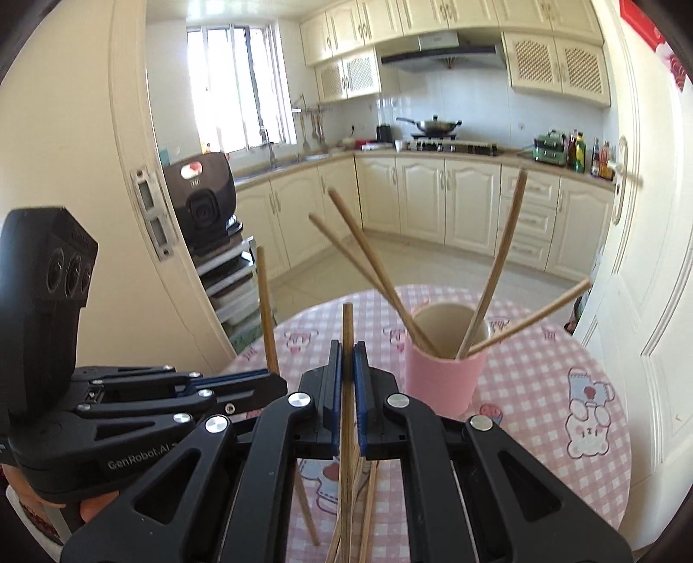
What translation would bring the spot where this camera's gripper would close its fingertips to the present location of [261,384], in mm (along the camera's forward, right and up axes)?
(2, -46, -18)

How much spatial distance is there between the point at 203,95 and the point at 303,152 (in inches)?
44.23

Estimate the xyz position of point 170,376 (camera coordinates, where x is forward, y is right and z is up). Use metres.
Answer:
(0.119, -0.098, -0.053)

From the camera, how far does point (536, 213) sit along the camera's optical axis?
52.43 inches

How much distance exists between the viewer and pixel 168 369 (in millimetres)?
132

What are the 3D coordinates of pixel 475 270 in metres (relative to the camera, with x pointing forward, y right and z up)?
(1.698, 0.897, 0.076)

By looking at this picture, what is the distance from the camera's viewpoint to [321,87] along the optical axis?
7.060 feet

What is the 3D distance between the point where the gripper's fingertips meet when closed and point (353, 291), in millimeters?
1588

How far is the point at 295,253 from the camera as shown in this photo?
6.281 feet

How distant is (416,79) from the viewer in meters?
1.79

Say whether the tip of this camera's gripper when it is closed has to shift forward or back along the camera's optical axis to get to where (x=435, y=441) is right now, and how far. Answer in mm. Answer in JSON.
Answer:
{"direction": "back", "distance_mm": 70}

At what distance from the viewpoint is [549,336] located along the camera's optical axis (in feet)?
1.00

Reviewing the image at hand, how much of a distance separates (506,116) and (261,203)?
1946mm

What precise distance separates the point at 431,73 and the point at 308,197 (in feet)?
5.08

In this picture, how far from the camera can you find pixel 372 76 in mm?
1785

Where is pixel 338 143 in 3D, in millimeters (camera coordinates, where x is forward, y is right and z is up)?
(2570, -79, 1464)

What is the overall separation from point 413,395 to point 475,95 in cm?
229.0

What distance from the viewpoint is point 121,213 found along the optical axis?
9.94 inches

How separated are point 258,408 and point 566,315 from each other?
5.547ft

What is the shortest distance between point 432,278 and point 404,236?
59.8 centimetres

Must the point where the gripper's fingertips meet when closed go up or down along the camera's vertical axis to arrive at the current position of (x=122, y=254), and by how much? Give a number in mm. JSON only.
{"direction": "up", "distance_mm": 73}

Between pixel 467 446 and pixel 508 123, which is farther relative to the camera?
pixel 508 123

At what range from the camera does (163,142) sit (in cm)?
135.7

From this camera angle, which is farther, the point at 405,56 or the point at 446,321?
the point at 405,56

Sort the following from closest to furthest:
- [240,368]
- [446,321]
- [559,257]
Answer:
[446,321], [240,368], [559,257]

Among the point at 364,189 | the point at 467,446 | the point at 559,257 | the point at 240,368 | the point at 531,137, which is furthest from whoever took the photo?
the point at 364,189

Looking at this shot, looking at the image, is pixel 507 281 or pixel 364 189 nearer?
pixel 507 281
